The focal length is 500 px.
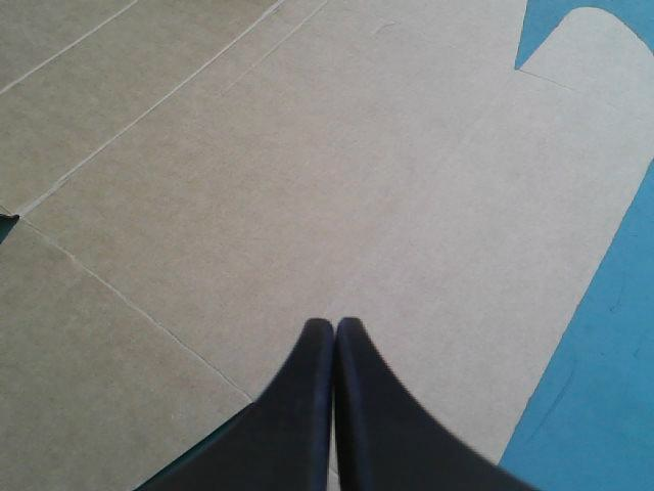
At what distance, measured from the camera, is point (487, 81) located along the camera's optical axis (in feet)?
1.144

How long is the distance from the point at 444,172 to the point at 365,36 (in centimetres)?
13.3

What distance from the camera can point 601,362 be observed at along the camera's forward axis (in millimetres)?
248

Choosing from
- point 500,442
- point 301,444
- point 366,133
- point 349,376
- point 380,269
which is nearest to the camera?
point 301,444

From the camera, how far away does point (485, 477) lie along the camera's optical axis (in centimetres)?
6.2

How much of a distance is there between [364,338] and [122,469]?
6.85 inches

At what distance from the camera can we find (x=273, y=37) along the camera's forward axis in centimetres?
37.4

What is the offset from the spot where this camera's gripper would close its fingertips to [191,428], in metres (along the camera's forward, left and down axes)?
(0.110, 0.063, 0.062)

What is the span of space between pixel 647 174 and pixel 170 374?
0.292 meters

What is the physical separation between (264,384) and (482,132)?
0.671 ft

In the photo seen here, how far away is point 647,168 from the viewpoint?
0.307m

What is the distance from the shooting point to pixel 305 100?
1.116ft

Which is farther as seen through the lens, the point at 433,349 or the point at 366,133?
the point at 366,133

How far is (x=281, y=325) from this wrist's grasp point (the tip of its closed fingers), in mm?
139

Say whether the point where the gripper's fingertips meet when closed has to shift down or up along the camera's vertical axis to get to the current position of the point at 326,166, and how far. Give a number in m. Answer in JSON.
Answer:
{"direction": "up", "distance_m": 0.066}

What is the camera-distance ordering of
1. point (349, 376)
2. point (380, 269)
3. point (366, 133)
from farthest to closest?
point (366, 133) > point (380, 269) > point (349, 376)

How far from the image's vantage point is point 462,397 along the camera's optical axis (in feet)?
0.786

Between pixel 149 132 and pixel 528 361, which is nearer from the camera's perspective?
pixel 528 361

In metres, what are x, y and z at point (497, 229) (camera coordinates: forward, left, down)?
(0.287, -0.097, 0.004)

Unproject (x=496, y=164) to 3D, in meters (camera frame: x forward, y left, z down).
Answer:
(0.311, -0.105, -0.035)

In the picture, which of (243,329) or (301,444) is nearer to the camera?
(301,444)

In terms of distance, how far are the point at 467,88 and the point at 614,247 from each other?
138 millimetres

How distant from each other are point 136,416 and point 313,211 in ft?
0.454

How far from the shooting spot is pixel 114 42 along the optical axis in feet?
1.217

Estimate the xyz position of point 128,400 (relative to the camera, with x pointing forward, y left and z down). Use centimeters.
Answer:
(23.9, 9.3, 8.4)

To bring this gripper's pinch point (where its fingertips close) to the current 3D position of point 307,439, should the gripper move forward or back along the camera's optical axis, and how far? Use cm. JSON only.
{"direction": "back", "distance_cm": 5.1}

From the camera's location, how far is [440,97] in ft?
1.119
